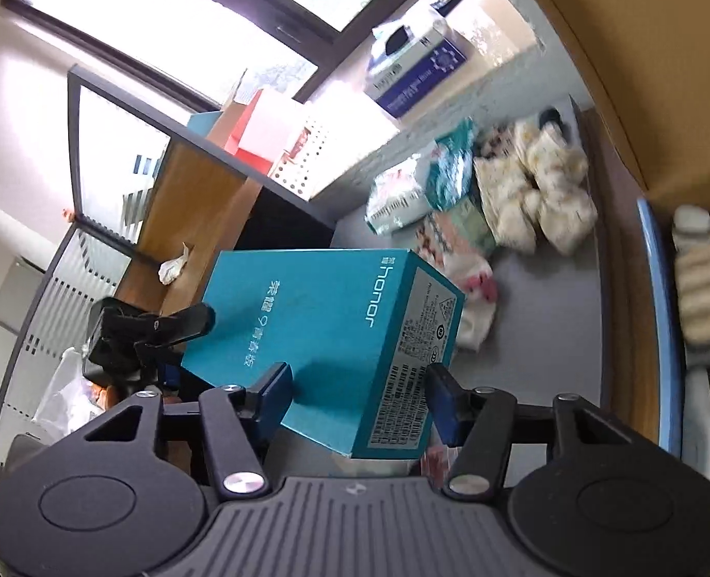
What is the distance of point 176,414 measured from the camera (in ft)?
0.273

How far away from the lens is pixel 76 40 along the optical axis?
1.266 metres

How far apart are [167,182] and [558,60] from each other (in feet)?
1.998

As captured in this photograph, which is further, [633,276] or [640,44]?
[633,276]

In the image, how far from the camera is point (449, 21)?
506 mm

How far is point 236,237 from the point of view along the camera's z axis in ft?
1.653

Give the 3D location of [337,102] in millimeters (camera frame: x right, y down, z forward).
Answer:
(-43, -453, 864)

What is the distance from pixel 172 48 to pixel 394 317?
72.77 inches

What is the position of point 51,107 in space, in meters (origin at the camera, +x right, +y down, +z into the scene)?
(-1.583, -0.927, 1.362)

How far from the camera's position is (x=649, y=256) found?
16.6 cm

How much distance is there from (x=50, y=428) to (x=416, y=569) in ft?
3.477

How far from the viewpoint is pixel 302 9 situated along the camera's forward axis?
1.101 metres

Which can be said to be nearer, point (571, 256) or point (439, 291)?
point (439, 291)

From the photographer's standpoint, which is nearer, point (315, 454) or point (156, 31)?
point (315, 454)

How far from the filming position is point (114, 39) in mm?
1312

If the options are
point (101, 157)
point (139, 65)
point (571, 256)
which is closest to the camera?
point (571, 256)

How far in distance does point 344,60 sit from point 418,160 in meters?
1.087

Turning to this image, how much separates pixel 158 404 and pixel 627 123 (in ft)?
0.869

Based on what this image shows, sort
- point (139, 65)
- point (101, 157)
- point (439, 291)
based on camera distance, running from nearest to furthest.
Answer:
point (439, 291) < point (101, 157) < point (139, 65)

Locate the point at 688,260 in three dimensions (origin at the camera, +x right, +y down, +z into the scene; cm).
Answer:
(18.7, -1.4, 15.4)

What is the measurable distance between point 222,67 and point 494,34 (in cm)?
146.2

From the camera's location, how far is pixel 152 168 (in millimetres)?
577

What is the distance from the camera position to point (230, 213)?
50.8cm
